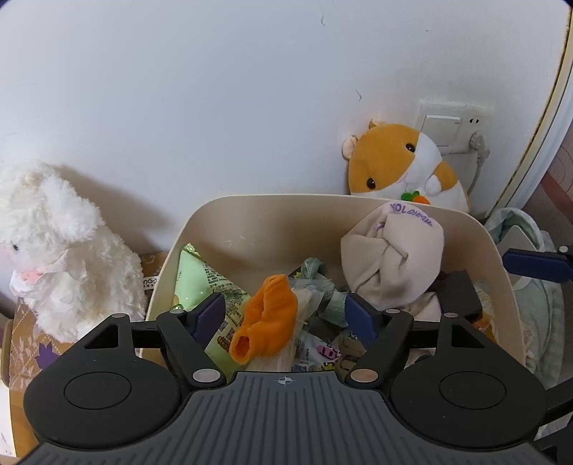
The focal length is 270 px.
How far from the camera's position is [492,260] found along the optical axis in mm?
207

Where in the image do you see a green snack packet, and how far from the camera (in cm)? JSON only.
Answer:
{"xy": [203, 283], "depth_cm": 20.8}

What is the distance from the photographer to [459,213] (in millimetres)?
236

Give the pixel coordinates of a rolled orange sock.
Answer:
(267, 322)

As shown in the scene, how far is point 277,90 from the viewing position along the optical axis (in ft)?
0.776

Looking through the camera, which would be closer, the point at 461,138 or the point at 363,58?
the point at 363,58

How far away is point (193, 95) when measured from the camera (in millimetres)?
219

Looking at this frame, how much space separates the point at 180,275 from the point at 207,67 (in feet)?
0.625

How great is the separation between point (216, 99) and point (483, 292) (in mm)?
325

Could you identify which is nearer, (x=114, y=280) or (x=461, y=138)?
(x=114, y=280)

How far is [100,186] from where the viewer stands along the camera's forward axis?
24.8 centimetres

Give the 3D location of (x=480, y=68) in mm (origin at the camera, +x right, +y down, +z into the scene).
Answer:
(270, -240, 241)

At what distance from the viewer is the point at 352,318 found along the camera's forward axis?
12.6 centimetres

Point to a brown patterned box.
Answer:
(27, 336)

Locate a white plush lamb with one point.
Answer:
(53, 247)

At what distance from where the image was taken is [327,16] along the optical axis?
0.594 feet

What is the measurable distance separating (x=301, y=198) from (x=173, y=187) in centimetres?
15.5

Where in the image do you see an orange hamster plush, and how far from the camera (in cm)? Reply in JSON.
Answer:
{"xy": [401, 167], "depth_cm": 25.4}

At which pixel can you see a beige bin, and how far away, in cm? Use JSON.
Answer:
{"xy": [274, 229], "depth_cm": 28.1}

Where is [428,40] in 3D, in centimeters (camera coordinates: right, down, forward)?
(16.2, -22.8, 20.9)

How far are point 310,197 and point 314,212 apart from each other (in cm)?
1.9

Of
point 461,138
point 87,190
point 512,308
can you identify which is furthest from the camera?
point 461,138

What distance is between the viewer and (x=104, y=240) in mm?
242
